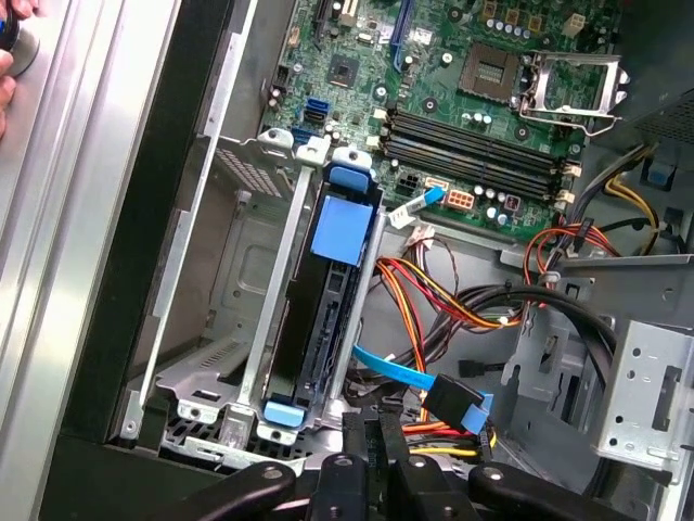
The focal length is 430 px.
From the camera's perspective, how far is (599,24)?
33.9cm

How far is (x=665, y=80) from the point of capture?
27.4 cm

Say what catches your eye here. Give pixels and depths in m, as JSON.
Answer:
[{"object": "disk", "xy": [328, 319], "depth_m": 0.193}]

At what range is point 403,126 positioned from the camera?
327mm

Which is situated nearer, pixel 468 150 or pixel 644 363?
pixel 644 363

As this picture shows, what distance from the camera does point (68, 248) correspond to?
0.341 metres

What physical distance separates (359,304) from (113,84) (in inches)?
11.54

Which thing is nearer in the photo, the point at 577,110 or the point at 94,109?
the point at 577,110

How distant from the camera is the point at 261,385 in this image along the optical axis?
192mm

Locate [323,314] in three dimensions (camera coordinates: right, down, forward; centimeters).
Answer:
(-1.0, 2.2, 19.3)

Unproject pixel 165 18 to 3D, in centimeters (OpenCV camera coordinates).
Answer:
(-14.8, -20.1, 34.5)

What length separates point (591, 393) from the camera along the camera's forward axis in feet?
1.052

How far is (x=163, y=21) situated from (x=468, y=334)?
0.357 m

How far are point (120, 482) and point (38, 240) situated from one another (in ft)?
0.836

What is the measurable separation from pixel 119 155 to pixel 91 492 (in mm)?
263

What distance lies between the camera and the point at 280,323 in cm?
19.2

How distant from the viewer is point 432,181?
32.7 cm

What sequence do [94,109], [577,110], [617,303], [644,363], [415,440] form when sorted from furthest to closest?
[94,109], [577,110], [617,303], [644,363], [415,440]
